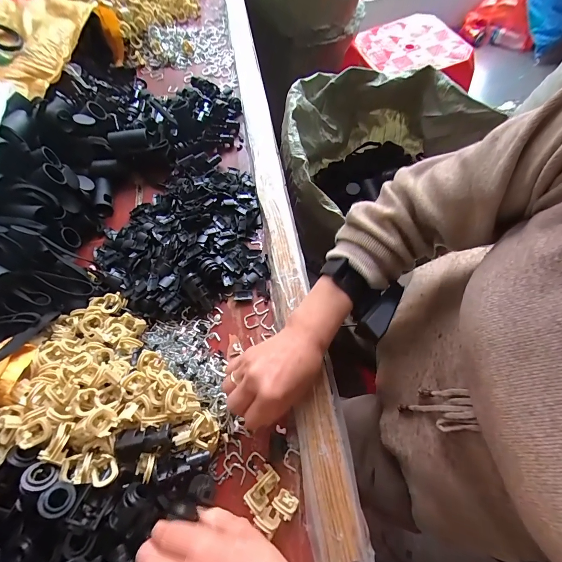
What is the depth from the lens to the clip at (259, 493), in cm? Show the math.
Opposite edges: (276, 471), (250, 511)
Real span parallel to the image plane: about 4.7 cm
Span in pixels = sqrt((276 - 250)^2 + (511 - 471)^2) = 48 px
Focal length: about 310 px
Depth = focal length * real span / span in pixels = 310 * 4.7 / 48 = 30.4 cm
